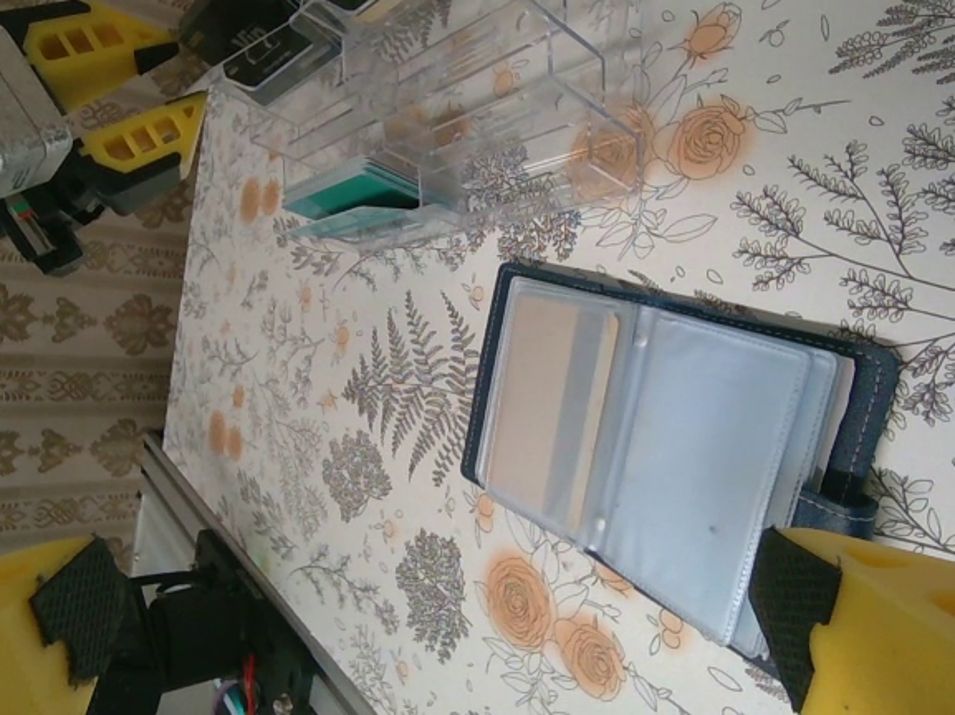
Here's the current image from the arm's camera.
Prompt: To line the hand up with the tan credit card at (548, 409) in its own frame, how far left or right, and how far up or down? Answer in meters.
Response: right 0.048 m, down 0.073 m

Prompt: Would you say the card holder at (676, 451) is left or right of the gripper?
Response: right

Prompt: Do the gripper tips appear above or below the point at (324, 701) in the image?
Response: above

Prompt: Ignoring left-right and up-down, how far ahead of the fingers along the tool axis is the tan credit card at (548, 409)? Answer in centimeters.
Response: about 15.3 cm

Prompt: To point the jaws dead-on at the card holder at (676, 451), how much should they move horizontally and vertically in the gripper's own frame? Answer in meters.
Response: right 0.083 m, down 0.062 m

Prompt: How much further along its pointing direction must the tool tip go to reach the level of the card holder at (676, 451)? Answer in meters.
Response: about 0.108 m

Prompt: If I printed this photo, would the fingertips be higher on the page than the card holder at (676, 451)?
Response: no

